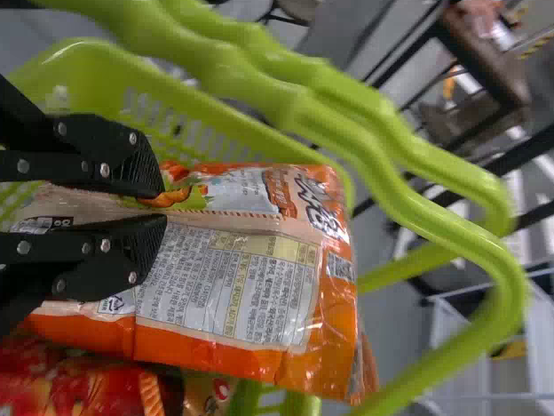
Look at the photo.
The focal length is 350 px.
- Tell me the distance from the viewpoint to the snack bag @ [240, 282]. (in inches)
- Approx. 6.9 inches.
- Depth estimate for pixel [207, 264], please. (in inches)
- Approx. 7.0 inches.
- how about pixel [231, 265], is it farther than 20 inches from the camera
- Nope.
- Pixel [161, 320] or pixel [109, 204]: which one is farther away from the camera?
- Pixel [109, 204].
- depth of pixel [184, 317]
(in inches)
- Approx. 6.7 inches.
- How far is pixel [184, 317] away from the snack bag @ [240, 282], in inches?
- Approx. 1.2 inches.
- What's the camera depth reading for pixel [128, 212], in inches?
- Approx. 7.5 inches.
